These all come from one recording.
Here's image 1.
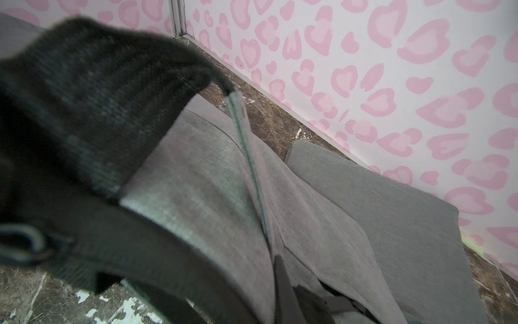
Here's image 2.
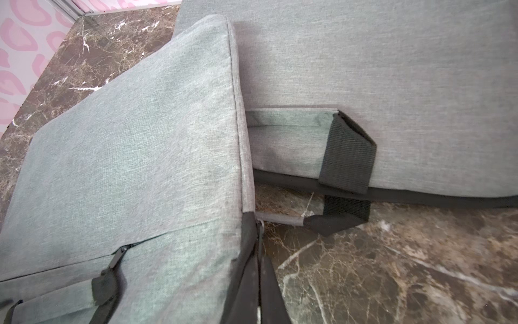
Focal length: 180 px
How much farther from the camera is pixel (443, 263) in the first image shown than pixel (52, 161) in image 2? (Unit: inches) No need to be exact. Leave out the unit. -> 4
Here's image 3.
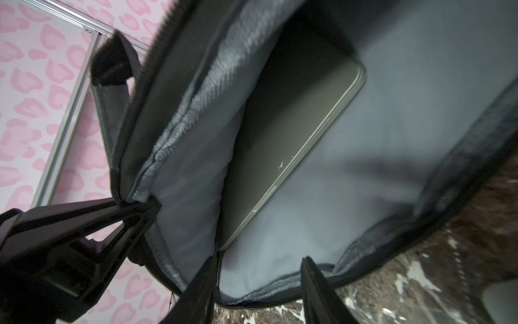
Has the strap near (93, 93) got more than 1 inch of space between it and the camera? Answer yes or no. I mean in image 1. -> yes
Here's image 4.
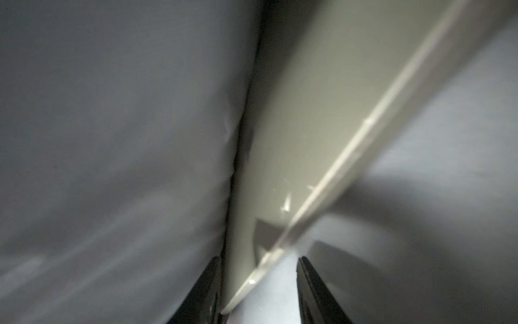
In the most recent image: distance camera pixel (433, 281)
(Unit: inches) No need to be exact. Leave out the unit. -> 3
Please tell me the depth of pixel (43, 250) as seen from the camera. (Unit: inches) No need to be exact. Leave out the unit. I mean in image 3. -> 4
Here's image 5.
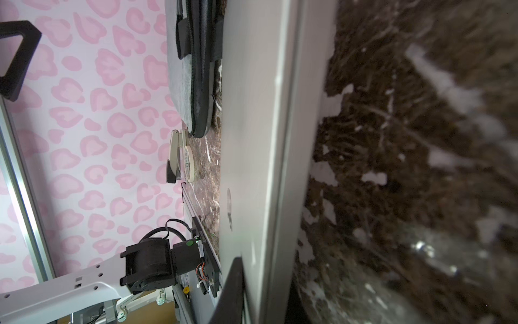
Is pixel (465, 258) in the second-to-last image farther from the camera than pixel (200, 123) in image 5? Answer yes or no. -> no
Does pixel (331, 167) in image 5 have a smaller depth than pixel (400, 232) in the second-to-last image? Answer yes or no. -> no
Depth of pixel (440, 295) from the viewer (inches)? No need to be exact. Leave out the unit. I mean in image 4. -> 3
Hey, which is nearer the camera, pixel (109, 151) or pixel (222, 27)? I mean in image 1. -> pixel (109, 151)
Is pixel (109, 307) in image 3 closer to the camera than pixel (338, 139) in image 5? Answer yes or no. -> no
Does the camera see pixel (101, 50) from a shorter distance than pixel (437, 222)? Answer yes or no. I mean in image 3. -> yes
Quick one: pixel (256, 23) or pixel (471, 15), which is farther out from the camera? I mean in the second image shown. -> pixel (256, 23)
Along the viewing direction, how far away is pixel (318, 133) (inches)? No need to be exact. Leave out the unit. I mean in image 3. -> 6
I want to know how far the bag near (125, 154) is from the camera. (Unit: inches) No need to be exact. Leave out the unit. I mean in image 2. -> 7
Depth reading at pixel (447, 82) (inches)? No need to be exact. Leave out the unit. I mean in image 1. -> 12
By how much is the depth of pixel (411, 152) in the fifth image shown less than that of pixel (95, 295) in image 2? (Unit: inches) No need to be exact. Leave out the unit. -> 3
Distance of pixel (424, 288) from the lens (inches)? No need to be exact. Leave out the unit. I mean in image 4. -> 3
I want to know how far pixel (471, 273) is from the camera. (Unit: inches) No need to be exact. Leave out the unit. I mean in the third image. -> 4
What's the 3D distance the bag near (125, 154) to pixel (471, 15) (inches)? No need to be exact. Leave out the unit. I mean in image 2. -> 13
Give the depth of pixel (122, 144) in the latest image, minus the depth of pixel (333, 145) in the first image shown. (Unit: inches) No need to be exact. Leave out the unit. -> 4
